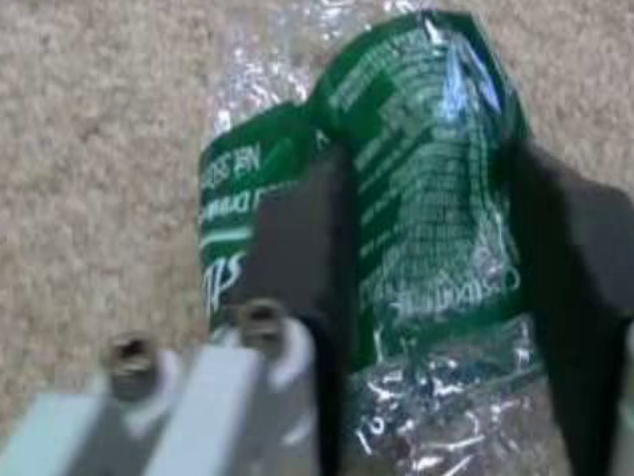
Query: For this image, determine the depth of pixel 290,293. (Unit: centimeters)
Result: Somewhere near 9.0 centimeters.
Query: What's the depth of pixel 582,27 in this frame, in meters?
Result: Somewhere near 0.193 meters.
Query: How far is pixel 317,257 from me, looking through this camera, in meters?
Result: It's roughly 0.095 meters from the lens.
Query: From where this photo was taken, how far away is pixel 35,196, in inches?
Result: About 6.4 inches from the camera.
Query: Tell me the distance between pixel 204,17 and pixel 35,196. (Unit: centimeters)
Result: Best guess: 5.8 centimeters.
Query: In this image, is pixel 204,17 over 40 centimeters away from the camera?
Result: Nope
